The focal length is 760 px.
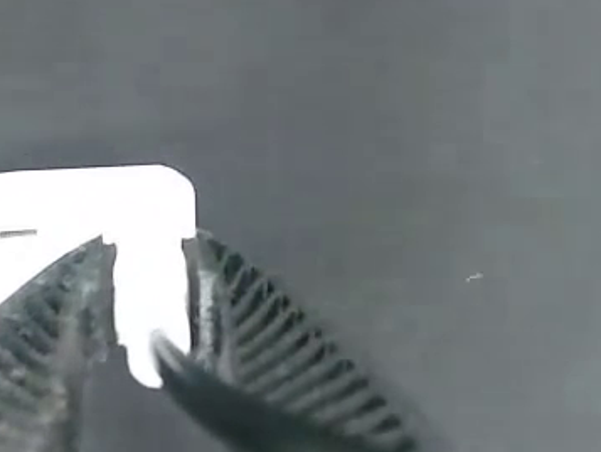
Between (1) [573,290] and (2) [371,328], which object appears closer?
(2) [371,328]

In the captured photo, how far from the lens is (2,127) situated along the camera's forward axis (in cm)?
14.3

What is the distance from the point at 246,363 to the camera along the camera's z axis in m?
0.109

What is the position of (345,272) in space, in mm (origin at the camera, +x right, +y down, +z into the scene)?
(11, 11, 194)

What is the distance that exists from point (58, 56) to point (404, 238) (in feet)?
0.329

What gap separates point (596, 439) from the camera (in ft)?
0.848

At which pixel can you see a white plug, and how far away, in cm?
[37,230], 14.1 cm

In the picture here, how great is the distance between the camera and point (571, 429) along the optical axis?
0.824 feet

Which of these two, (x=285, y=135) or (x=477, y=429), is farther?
(x=477, y=429)

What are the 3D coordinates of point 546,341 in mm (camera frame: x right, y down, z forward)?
(71, 33, 240)

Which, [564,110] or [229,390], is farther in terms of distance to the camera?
[564,110]

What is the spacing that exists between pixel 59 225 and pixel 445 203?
0.351 feet

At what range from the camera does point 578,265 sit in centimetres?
24.3

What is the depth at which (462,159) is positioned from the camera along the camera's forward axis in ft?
0.689

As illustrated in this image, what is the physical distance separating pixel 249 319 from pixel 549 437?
0.160 metres

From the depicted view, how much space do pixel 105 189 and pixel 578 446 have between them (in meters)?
0.178

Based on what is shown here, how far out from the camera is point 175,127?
16.3 centimetres

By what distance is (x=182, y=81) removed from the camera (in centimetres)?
16.2
